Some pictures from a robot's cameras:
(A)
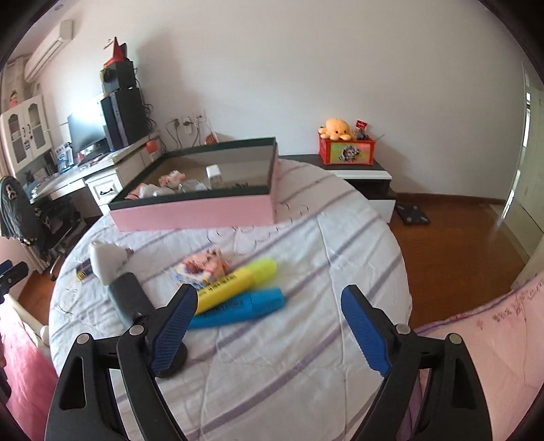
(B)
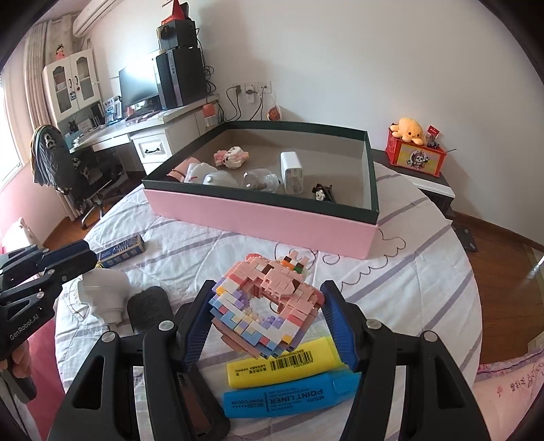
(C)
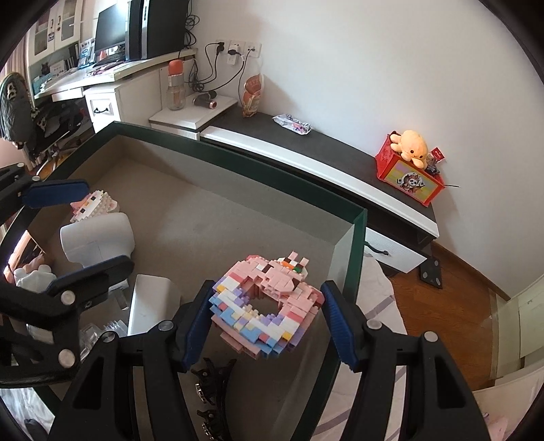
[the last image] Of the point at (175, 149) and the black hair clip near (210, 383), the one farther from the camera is the point at (175, 149).
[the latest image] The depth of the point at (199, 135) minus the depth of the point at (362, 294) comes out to 25.0 in.
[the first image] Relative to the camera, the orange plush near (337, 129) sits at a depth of 41.3 in.
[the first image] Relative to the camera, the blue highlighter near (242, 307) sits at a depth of 6.9 in.
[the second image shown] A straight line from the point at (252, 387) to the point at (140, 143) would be 49.2 in long.
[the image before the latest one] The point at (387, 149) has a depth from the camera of 41.8 in.
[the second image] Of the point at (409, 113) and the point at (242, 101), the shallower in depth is the point at (409, 113).
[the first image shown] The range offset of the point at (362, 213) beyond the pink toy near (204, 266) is 2.8 in.
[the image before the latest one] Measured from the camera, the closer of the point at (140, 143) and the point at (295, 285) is the point at (295, 285).
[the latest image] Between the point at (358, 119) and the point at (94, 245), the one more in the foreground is the point at (94, 245).
